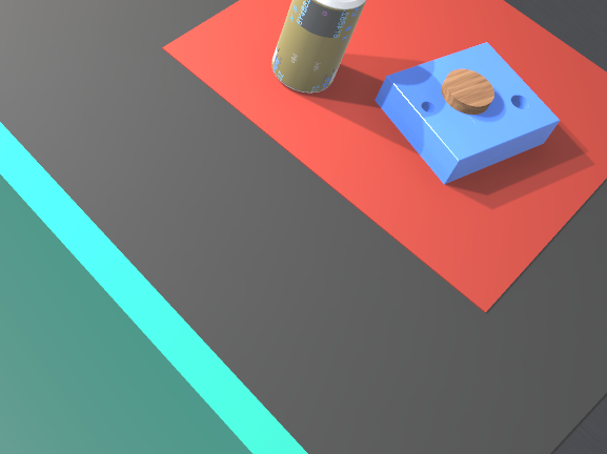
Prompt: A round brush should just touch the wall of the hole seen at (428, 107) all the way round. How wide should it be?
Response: 0.6 inches

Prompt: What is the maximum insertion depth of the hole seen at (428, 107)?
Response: 0.3 inches

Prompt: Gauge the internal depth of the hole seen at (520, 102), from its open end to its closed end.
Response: 0.4 inches

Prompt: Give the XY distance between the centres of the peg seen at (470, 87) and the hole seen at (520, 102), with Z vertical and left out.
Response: 2.3 inches

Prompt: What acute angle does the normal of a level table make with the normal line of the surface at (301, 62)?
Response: 90 deg

